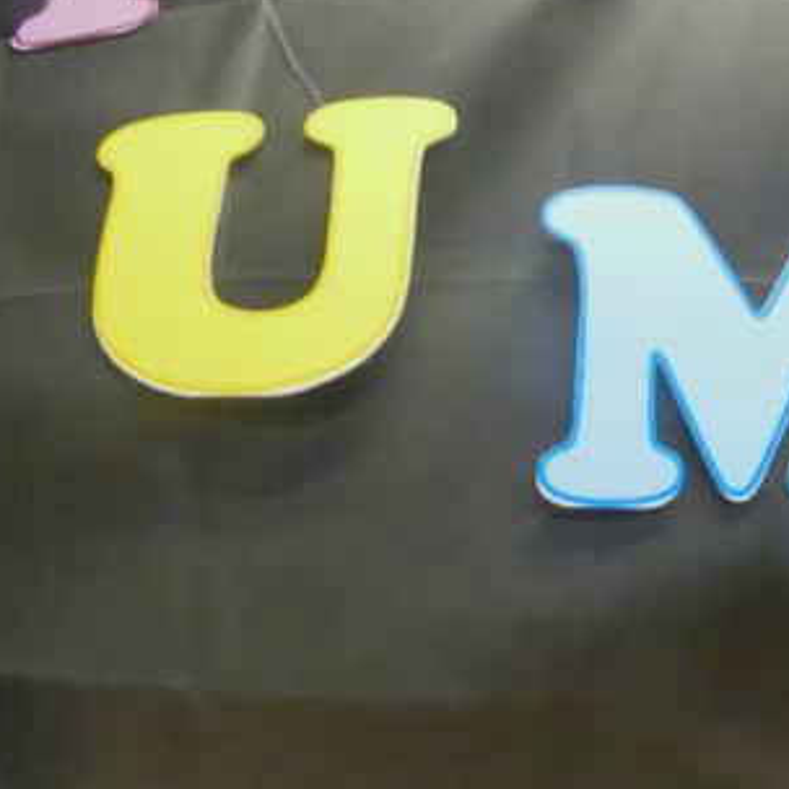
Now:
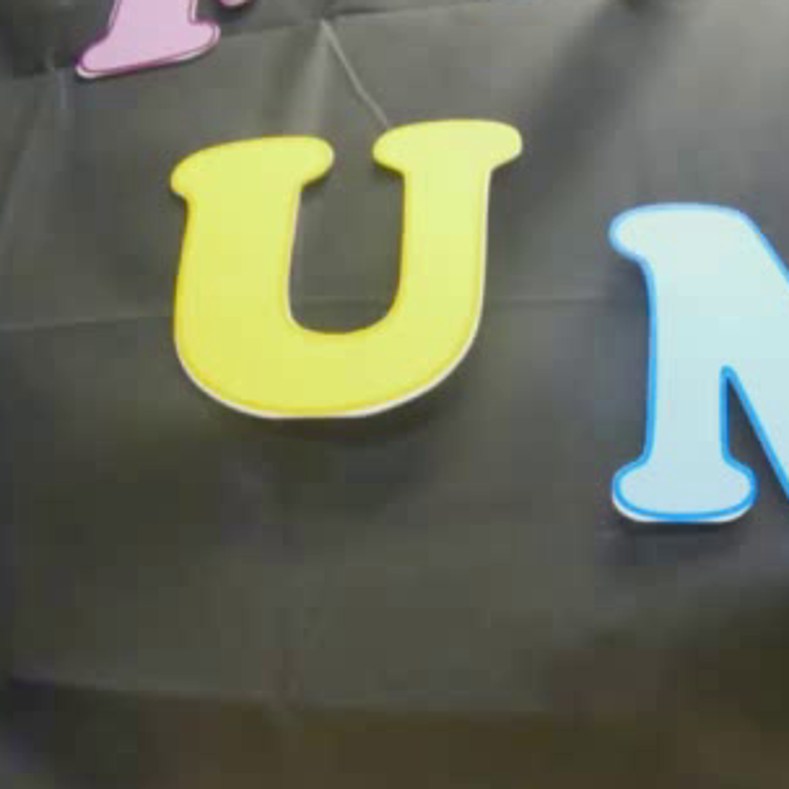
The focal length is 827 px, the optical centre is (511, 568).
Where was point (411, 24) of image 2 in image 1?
[352, 1]
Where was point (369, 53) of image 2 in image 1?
[308, 29]
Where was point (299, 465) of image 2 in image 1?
[217, 446]
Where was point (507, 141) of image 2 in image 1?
[442, 119]
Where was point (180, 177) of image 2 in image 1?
[107, 151]
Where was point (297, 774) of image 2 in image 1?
[213, 765]
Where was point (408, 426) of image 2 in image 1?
[330, 407]
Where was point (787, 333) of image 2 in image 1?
[720, 318]
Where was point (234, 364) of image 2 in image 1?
[154, 342]
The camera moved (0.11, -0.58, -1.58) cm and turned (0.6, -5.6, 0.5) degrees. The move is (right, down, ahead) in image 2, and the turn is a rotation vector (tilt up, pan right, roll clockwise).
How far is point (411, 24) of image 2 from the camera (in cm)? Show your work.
In image 1: (352, 1)
Lens distortion: too large to triangulate
Depth ≈ 64.5 cm
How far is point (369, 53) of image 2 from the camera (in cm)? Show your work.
In image 1: (308, 29)
Lens distortion: too large to triangulate
Depth ≈ 65.0 cm
